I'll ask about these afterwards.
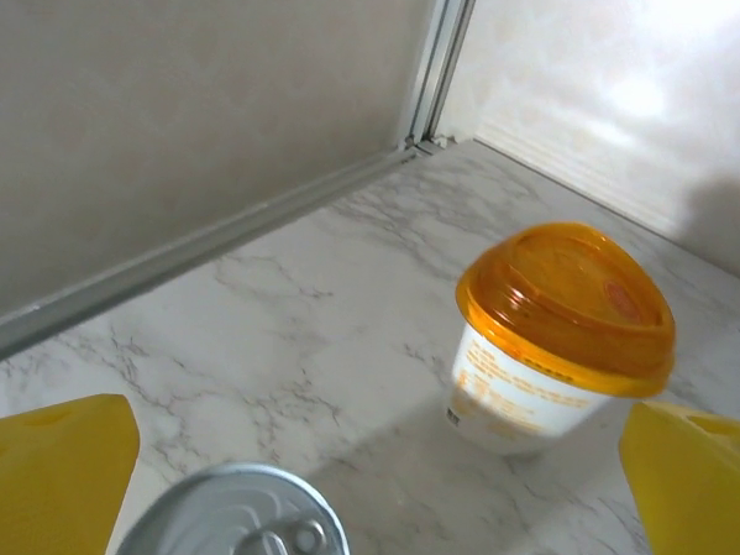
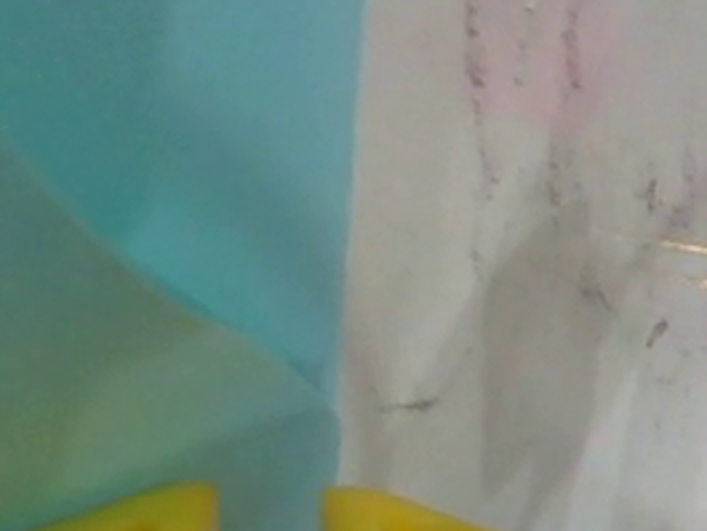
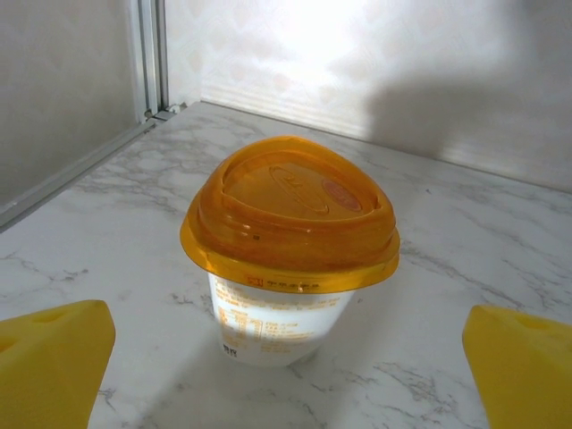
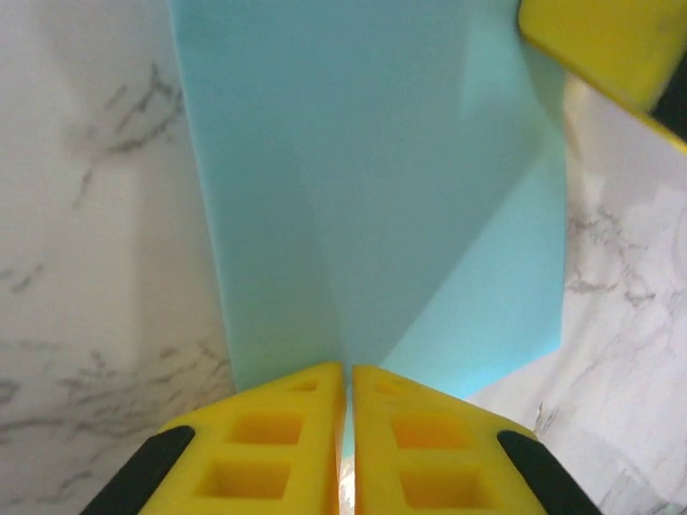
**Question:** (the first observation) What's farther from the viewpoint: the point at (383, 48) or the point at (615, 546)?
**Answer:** The point at (383, 48).

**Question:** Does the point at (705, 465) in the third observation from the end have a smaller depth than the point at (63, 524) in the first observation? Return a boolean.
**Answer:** False

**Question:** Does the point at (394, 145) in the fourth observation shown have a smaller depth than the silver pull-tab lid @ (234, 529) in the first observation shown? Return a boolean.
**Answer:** True

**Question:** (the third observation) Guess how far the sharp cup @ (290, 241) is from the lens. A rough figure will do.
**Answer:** Around 14 cm.

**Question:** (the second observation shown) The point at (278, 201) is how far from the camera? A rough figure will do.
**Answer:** Around 11 cm.

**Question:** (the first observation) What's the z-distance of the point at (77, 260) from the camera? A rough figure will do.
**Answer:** Around 34 cm.

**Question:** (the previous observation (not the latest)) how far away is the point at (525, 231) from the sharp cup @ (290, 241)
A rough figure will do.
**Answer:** Around 34 cm.

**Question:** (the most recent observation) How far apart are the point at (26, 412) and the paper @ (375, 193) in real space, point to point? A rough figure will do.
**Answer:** Around 7 cm.

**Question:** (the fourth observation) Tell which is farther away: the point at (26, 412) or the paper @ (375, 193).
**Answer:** The paper @ (375, 193).

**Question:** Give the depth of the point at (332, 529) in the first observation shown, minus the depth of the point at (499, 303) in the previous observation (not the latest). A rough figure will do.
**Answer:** -11 cm.

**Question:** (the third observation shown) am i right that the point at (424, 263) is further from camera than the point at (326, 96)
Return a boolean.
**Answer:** False

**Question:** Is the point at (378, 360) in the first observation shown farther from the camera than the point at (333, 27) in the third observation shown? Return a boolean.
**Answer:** False

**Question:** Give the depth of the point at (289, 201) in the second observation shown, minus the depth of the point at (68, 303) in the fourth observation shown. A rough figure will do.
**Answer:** 5 cm.

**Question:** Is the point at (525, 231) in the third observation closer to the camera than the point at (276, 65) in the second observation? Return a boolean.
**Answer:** False

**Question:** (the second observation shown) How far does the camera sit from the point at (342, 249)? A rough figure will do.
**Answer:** Around 12 cm.

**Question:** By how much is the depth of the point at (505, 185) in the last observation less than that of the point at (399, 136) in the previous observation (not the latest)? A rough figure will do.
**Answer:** 37 cm.

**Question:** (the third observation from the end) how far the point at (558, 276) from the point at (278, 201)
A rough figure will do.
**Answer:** Around 9 cm.

